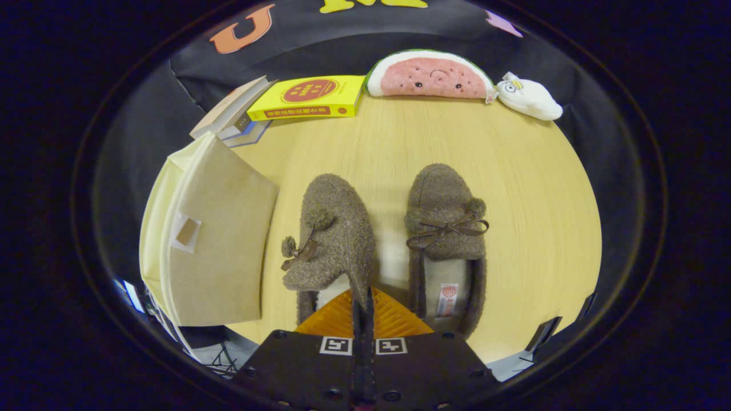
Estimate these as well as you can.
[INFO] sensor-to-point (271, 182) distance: 26.3 cm
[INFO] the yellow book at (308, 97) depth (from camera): 31.6 cm
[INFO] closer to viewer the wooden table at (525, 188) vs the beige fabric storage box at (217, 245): The beige fabric storage box
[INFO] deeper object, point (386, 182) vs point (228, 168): Point (386, 182)
